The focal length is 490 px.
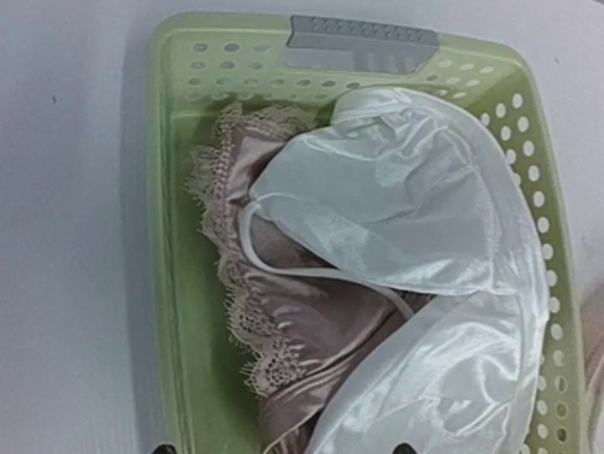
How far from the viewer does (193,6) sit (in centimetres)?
29.2

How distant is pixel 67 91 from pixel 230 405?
8.00 inches

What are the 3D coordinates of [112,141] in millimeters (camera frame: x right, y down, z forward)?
(-108, -49, 260)

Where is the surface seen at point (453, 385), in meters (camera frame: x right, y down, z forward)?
(0.079, 0.082, 0.236)

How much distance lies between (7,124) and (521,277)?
0.951 ft

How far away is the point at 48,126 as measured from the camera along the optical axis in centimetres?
25.1

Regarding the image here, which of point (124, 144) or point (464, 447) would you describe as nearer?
point (464, 447)

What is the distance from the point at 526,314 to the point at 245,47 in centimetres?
18.4

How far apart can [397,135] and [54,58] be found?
212 millimetres

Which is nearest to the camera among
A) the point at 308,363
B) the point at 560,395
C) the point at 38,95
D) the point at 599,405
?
the point at 308,363

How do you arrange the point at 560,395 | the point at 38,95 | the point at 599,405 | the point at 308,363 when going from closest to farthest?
the point at 308,363 → the point at 560,395 → the point at 38,95 → the point at 599,405

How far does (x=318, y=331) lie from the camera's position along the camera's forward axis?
205 mm

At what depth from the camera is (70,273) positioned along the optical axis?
0.240 m

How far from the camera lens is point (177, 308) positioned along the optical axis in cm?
25.0

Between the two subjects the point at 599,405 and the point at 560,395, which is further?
the point at 599,405

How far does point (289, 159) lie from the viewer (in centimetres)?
24.6

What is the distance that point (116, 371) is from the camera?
23.7cm

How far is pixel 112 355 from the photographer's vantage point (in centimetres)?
23.8

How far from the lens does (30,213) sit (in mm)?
239

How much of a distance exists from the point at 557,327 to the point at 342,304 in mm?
123

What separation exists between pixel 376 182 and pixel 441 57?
0.254 feet

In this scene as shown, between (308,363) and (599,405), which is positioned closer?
(308,363)

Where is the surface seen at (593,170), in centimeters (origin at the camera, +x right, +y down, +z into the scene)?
(25.0, -4.7, 36.4)
